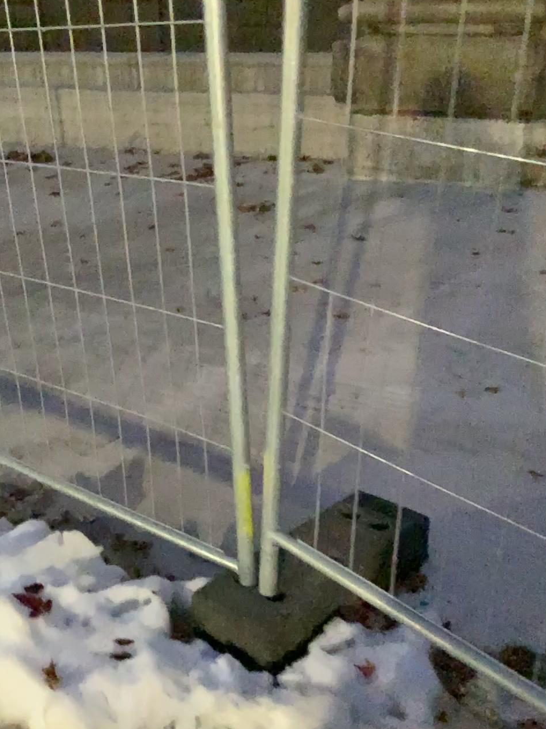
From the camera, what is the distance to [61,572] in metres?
2.23

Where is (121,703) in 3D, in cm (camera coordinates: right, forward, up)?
(-32, 187, -71)

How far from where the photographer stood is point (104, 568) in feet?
7.59

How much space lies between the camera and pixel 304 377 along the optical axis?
3726 millimetres

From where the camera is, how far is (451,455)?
304 centimetres

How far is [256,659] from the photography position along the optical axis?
6.64 feet

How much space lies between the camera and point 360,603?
2.20 m

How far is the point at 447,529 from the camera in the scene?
2612 millimetres

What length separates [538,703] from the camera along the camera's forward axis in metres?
1.62

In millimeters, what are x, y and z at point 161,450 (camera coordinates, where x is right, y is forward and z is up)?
(-375, 3051, -290)

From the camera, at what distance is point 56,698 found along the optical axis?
6.16 feet

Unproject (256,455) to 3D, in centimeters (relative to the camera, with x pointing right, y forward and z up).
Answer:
(-4, 200, -20)
